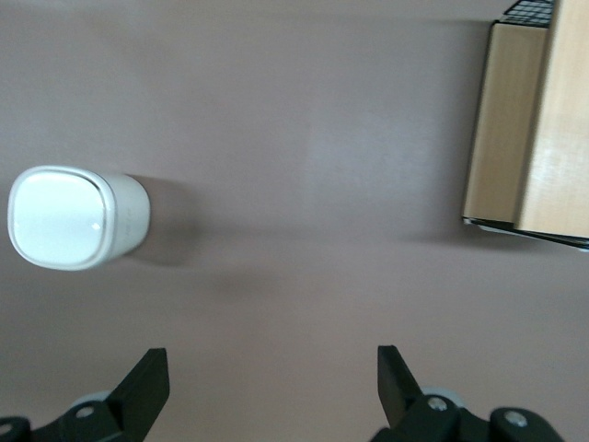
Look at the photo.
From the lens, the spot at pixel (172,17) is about 540 millimetres away.
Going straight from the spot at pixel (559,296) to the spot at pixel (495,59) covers 387 millimetres.
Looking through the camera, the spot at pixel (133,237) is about 519 millimetres away.
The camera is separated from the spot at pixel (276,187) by 562 millimetres.
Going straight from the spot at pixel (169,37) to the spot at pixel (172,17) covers 29 millimetres.
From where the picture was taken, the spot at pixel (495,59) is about 520 millimetres away.
